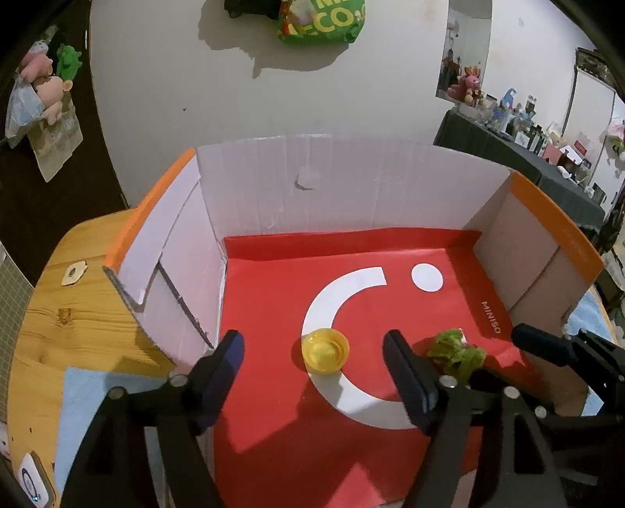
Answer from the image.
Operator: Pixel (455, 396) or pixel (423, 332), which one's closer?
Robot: pixel (455, 396)
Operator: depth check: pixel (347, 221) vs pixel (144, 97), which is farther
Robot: pixel (144, 97)
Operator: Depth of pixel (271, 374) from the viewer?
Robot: 5.8 inches
